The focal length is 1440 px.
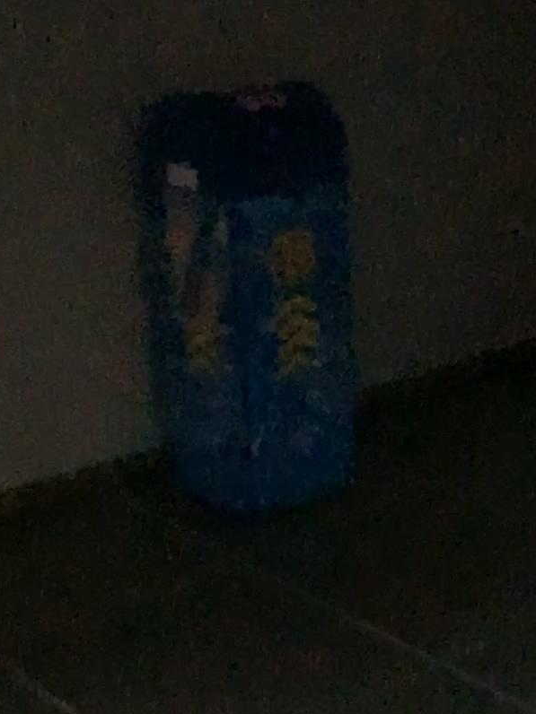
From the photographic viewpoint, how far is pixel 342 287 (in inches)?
151

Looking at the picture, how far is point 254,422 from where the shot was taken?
373cm

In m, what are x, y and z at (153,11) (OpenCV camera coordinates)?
(-0.30, -0.91, 3.94)

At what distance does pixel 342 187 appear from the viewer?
14.0 ft

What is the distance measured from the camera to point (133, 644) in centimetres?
314

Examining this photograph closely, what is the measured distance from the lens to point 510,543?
3507 mm

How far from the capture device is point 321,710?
2816 millimetres

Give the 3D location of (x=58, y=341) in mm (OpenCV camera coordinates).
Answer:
(-565, -40, 3964)

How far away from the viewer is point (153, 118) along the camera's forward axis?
3.62 meters

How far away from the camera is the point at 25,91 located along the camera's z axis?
3.77 meters

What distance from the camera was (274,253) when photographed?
3.64 metres
